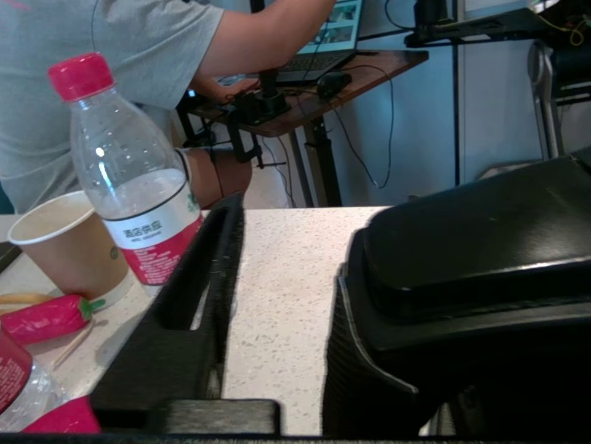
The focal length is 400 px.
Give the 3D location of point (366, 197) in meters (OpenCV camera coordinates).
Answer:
(0.315, -0.106, 1.779)

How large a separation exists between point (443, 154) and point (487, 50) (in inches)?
15.51

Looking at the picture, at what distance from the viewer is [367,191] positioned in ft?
5.802

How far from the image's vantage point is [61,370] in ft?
1.047

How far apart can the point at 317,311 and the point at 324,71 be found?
88.3cm

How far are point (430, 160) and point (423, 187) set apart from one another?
121 mm

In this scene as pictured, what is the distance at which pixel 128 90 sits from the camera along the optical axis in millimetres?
676

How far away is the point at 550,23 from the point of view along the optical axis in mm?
957

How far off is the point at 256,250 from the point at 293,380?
0.526 ft

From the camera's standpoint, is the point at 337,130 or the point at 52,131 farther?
the point at 337,130

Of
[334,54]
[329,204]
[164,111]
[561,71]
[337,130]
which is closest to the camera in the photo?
[164,111]

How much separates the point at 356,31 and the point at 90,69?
1076 mm

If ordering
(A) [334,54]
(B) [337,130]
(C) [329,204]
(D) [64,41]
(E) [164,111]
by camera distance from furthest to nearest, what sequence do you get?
(B) [337,130]
(C) [329,204]
(A) [334,54]
(E) [164,111]
(D) [64,41]

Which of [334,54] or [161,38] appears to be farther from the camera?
[334,54]

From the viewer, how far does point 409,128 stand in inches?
60.55

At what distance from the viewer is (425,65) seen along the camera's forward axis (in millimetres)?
1386

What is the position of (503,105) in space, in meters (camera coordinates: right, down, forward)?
(0.712, -0.399, 1.372)

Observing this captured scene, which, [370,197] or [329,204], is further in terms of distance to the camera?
[370,197]

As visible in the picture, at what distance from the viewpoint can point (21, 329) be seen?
331 mm

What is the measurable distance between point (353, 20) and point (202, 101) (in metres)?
0.492

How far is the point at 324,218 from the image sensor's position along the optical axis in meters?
0.423

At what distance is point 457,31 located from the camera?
3.481ft

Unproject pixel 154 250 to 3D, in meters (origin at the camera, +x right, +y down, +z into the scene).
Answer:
(-0.095, 0.019, 0.267)
